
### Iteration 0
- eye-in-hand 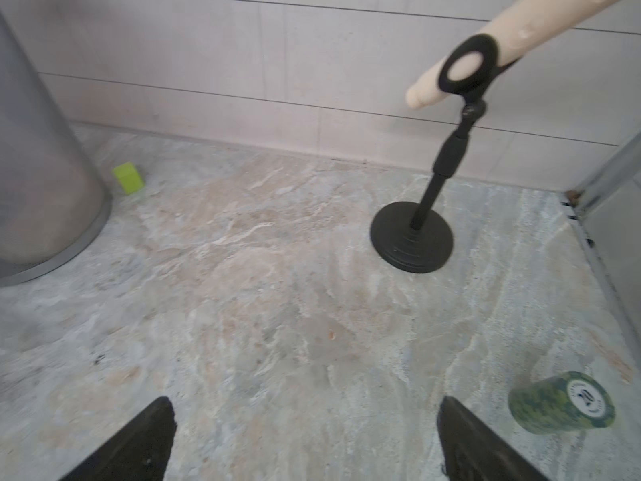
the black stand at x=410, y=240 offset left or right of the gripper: Right by 0.150 meters.
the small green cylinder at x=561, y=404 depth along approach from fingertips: 0.087 meters.
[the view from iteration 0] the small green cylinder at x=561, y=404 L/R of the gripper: Right.

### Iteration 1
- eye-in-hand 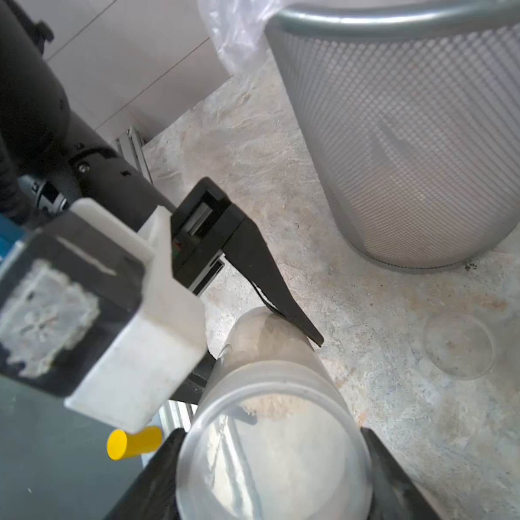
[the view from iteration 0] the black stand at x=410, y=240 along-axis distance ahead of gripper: 0.282 meters.
